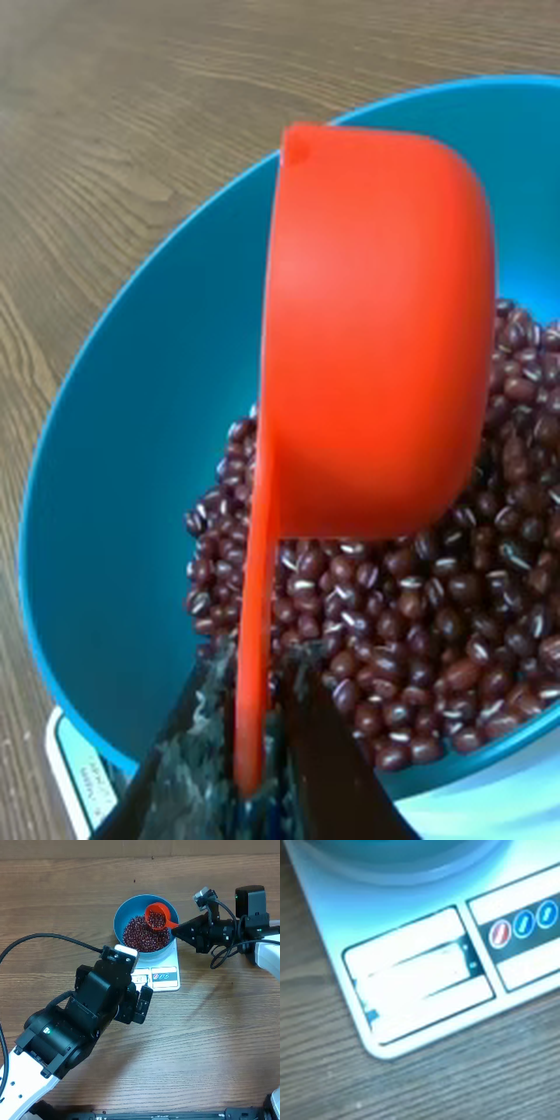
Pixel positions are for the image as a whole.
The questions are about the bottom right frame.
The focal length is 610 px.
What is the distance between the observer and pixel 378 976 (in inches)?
12.81

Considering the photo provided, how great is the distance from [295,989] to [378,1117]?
3.29 inches

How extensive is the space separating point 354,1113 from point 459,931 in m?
0.111

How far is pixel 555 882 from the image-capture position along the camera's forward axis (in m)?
0.335

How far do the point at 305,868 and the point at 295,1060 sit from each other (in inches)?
4.11

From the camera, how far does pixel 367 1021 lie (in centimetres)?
32.2

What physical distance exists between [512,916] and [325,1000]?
113 mm

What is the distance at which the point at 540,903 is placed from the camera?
33.3cm

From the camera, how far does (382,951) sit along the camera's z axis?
12.88 inches

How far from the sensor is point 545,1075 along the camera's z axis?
0.329 metres

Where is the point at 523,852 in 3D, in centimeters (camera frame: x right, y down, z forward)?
(5.8, -7.2, 33.7)

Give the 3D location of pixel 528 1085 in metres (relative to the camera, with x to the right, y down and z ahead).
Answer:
(0.058, 0.056, 0.328)

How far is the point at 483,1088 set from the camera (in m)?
0.328

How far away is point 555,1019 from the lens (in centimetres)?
33.7

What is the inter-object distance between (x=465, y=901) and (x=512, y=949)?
0.037 metres

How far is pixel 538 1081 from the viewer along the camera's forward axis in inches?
12.94

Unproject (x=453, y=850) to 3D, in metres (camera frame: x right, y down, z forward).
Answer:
(0.017, -0.064, 0.298)
